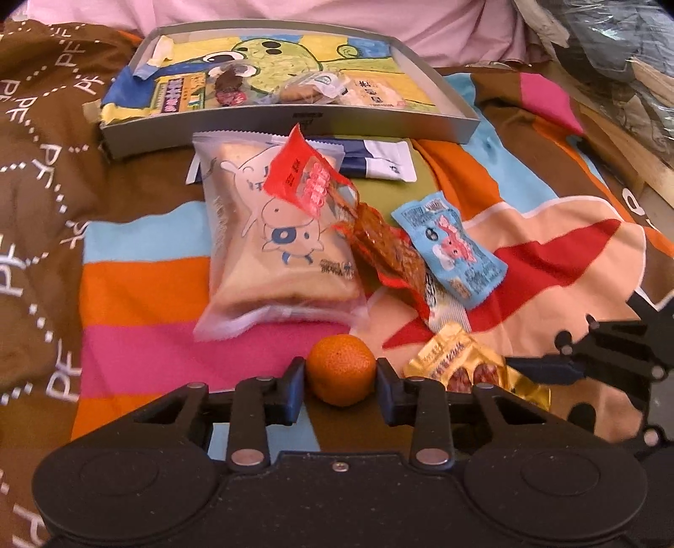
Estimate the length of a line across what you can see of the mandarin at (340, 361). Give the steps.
Physical span ≈ 3.6 cm
Endpoints: (340, 334), (340, 407)
Span in pixels = 407 - 334 = 73 px
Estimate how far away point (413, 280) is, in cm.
19.9
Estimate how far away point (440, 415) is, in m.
0.080
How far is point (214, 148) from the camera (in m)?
0.165
